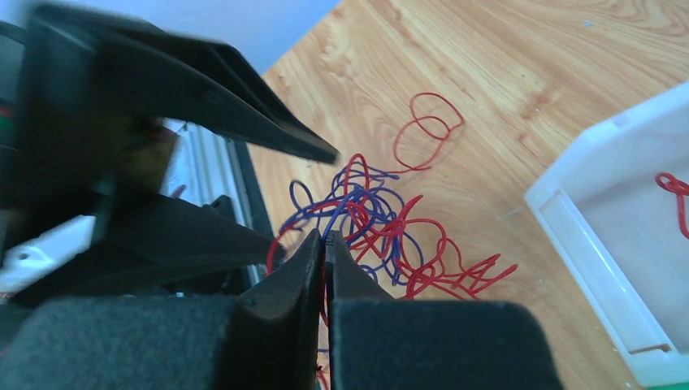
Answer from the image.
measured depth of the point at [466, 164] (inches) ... 12
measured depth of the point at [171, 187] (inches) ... 22
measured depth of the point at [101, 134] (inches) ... 5
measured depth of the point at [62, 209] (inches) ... 6
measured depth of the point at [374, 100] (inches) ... 15
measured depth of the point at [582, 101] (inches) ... 11
